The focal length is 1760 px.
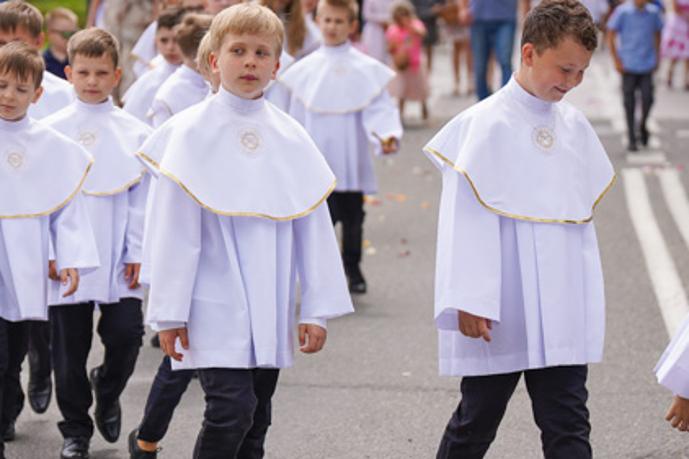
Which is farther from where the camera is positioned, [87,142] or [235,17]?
[87,142]

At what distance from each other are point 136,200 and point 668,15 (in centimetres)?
1676

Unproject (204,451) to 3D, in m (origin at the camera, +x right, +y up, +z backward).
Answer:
(-0.41, -0.66, -5.21)

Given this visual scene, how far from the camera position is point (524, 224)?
5.23 m

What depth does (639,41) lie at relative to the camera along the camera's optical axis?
52.3 feet

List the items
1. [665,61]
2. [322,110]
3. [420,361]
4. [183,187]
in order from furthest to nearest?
[665,61] → [322,110] → [420,361] → [183,187]

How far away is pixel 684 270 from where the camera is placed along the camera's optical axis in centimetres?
1031

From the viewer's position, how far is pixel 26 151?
6.35 metres

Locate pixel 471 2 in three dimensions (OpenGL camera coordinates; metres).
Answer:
(1.25, 2.25, -17.51)

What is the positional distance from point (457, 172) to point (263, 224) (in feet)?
1.97

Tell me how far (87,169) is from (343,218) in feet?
11.4

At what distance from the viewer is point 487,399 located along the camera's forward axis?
17.3ft

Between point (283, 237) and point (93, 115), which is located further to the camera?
point (93, 115)

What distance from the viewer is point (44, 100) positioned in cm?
767

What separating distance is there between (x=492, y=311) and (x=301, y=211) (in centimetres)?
65

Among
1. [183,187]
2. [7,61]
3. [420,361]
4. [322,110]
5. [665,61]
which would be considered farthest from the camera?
[665,61]

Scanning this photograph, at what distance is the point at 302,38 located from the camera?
10646 millimetres

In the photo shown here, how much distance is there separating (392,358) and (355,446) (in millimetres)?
1574

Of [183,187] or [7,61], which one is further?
[7,61]

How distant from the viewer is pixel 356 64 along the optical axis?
9.64 m

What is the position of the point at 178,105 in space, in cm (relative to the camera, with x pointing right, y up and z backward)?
(-74, 55, -782)

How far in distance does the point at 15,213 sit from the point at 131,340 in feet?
2.45

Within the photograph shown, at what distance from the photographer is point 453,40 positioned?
21.2 m
